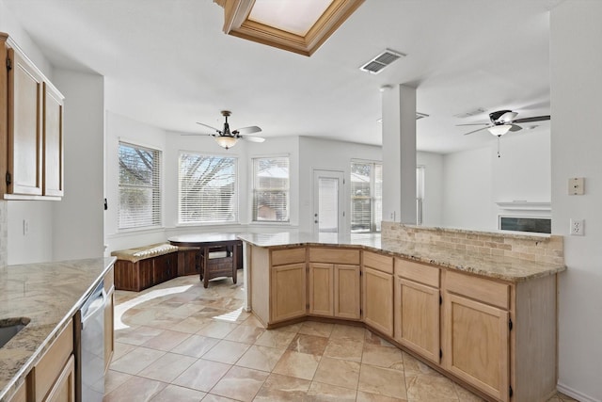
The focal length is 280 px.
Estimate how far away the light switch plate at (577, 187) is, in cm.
193.7
